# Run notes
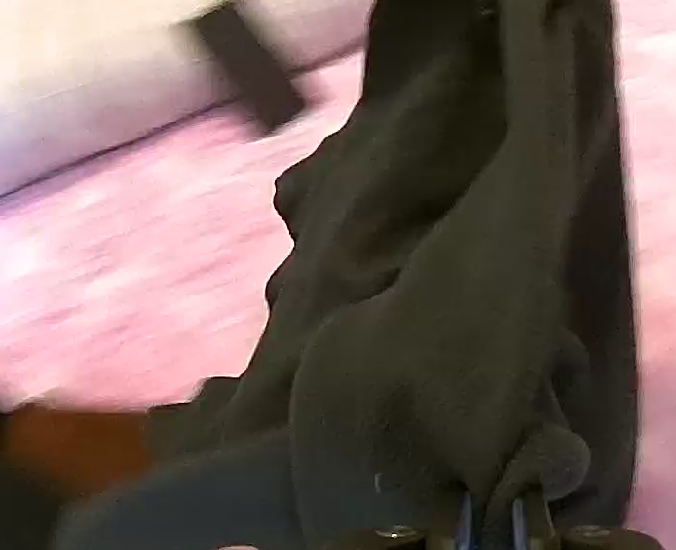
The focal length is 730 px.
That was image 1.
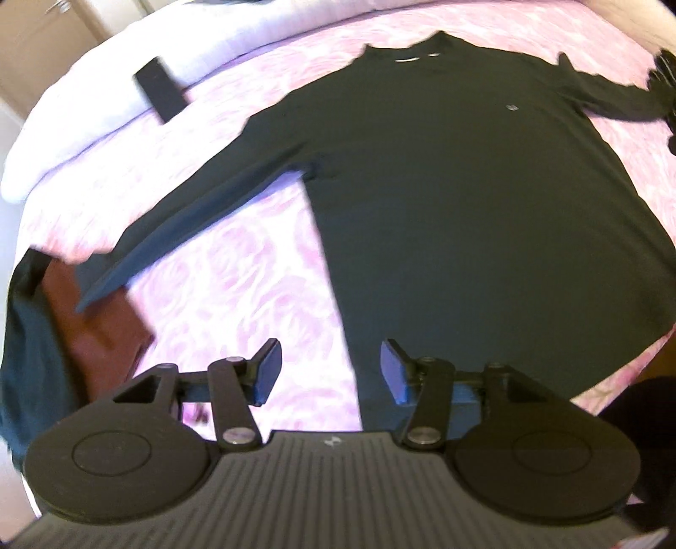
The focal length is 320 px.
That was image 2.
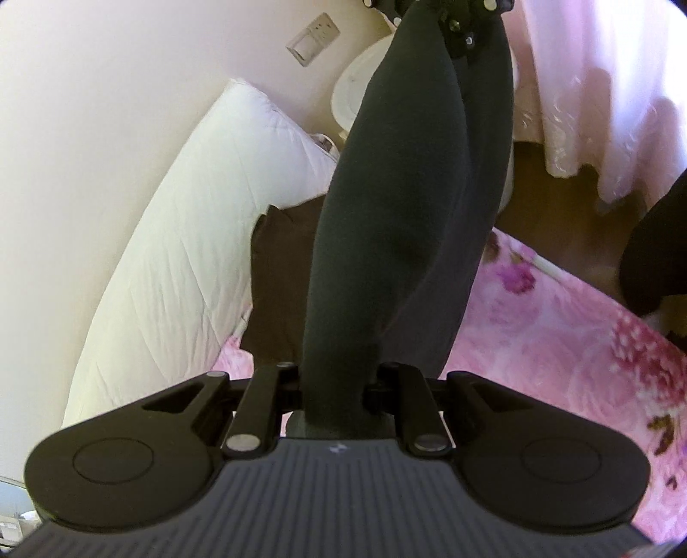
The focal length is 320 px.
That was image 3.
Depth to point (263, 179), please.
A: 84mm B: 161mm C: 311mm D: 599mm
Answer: D: 599mm
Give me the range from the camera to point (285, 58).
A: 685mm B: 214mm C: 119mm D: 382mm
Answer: A: 685mm
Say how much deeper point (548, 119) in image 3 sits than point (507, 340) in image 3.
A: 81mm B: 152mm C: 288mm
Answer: C: 288mm
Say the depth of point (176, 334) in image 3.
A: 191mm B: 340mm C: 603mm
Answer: C: 603mm
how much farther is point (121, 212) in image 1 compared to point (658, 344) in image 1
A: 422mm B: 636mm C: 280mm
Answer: C: 280mm
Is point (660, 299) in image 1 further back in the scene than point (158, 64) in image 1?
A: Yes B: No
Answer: B: No
